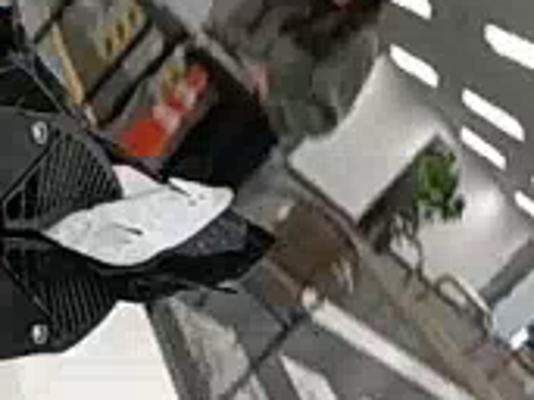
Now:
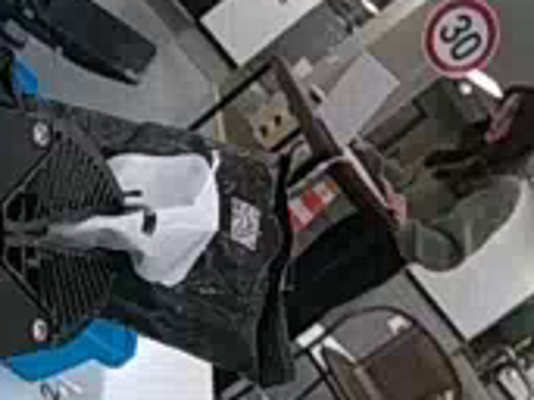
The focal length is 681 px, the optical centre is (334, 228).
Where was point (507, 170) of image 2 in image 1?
[361, 25]
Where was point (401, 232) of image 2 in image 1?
[268, 107]
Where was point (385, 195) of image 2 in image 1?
[245, 69]
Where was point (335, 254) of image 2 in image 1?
[206, 148]
